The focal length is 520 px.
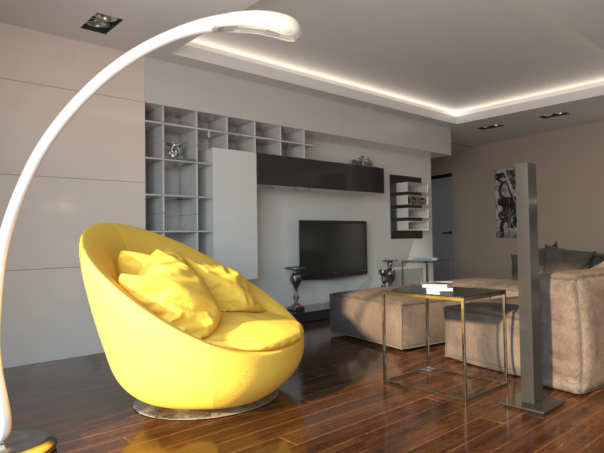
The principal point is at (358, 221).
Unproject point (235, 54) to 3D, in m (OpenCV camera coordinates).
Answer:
(-1.20, -1.62, 5.03)

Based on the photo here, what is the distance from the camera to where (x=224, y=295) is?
3170 mm

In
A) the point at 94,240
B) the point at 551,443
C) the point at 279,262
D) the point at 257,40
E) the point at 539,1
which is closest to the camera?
the point at 551,443

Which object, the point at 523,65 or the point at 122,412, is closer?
the point at 122,412

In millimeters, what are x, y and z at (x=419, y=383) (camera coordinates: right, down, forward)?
(368, 985, 3160)

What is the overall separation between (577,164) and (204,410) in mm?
6710

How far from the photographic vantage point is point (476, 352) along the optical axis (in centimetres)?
347

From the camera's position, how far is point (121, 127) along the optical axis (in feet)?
14.3

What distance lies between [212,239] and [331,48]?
2137mm

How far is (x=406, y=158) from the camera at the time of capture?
7.57 metres

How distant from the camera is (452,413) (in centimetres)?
260

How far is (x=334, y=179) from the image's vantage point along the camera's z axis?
19.8 feet

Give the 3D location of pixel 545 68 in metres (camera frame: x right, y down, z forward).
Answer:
(2.02, -1.65, 5.60)

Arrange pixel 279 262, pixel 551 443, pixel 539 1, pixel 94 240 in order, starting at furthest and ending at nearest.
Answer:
pixel 279 262, pixel 539 1, pixel 94 240, pixel 551 443

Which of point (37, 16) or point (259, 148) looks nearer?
point (37, 16)

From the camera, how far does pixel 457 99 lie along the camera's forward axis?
22.4 ft

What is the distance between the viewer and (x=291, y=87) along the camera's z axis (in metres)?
5.51

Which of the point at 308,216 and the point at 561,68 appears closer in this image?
the point at 561,68

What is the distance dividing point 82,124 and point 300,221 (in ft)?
8.23

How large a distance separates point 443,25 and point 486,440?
3399mm

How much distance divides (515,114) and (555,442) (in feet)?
17.7

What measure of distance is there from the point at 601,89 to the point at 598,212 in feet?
6.85

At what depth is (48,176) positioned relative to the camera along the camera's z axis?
3.95 metres
